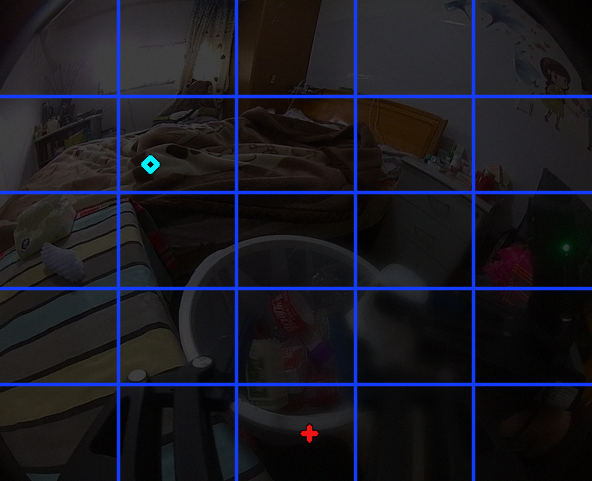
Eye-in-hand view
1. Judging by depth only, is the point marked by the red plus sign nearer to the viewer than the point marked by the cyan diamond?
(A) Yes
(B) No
(A)
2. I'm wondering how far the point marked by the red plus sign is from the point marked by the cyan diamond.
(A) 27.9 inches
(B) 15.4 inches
(A)
